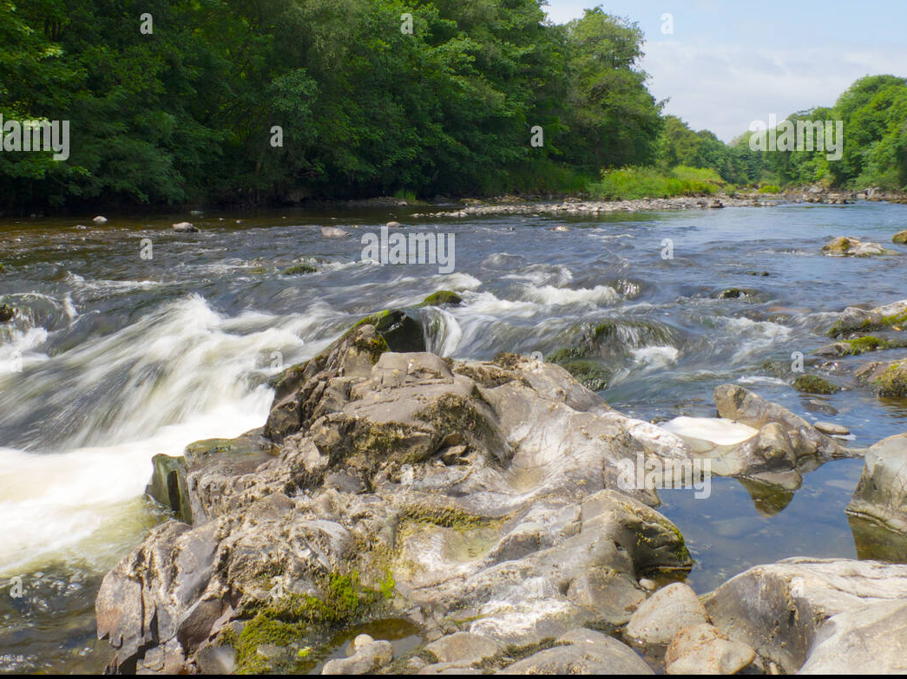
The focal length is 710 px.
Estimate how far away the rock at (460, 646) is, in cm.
326.8
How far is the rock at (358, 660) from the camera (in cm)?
331.4
